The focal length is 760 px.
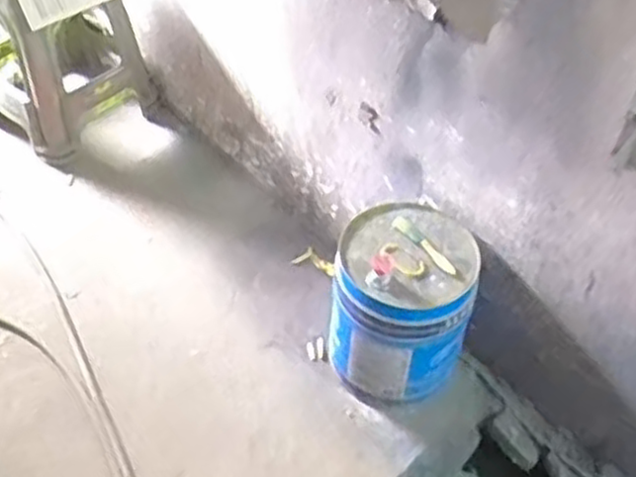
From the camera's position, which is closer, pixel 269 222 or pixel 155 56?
pixel 269 222

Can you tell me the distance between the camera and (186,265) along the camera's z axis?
196.2 cm

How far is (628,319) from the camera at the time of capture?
4.406 ft

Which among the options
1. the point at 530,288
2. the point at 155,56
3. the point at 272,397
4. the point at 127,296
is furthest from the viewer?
the point at 155,56

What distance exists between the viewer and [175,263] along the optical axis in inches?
77.08

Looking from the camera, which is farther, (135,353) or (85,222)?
(85,222)

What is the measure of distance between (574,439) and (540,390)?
11.8 centimetres

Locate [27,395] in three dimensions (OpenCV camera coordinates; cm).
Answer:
(-63.3, 34.2, 163.3)

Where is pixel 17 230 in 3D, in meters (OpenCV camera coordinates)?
(-0.794, -0.022, 1.978)

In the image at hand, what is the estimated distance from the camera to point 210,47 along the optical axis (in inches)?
79.40

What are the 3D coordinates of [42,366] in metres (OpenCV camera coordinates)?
(-0.617, 0.287, 1.678)

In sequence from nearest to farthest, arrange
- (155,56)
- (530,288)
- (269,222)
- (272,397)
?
(530,288)
(272,397)
(269,222)
(155,56)

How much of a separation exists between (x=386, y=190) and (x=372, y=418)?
0.50m

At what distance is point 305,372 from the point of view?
5.646 feet

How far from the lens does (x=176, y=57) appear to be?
87.14 inches

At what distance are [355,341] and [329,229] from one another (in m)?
0.52

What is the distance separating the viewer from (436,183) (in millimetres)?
1570

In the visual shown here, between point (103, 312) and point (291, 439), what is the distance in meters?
0.56

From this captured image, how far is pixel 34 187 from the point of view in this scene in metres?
2.13

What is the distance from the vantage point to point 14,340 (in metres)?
1.72

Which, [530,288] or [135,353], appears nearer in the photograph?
[530,288]

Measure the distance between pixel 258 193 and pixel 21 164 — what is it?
28.38 inches

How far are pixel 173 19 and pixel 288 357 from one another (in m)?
1.01
